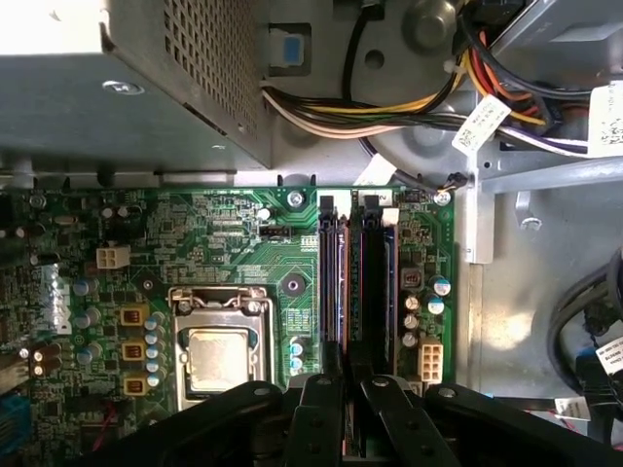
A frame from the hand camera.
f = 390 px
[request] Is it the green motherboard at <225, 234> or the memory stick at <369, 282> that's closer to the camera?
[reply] The memory stick.
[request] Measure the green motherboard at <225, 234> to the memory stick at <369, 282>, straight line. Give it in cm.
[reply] 7.6 cm.
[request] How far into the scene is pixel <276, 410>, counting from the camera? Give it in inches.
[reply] 4.1 in.
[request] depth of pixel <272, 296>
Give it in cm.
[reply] 19.5 cm.
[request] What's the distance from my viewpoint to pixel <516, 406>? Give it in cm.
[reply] 18.7 cm.
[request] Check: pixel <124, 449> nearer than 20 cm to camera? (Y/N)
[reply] Y.
